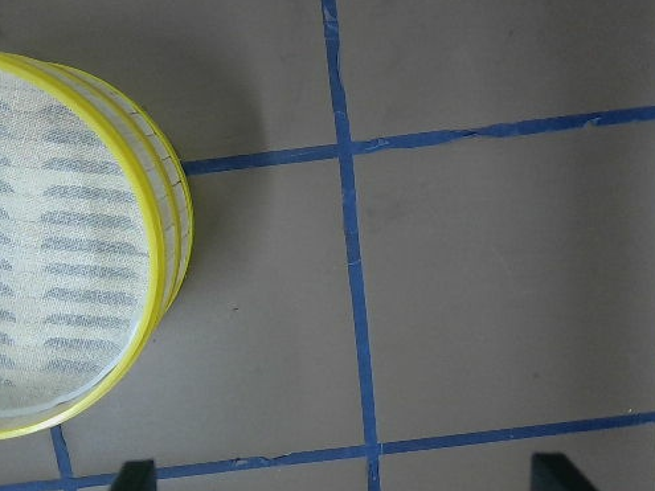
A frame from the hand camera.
> What's the distance to the steamer seen at (166,216) from the camera position?
a. 348 mm
b. 242 mm
c. 500 mm
a.
> For this image, is the spot at (80,477) less than 620 mm away from the camera?
a. No
b. Yes
b.
> What's the z-distance of the spot at (547,103) from the camera?
a. 445 mm
b. 1117 mm
c. 705 mm
a.
> What's the depth to the spot at (229,17)?
a. 197 mm
b. 422 mm
b.
> Need depth of the spot at (637,40) from the camera.
a. 440 mm
b. 914 mm
a.
> Camera-to-spot at (359,367) range?
a. 724 mm
b. 480 mm
b.
> Checking: how far is the spot at (4,478) from my camera right now?
a. 701 mm
b. 480 mm
b.
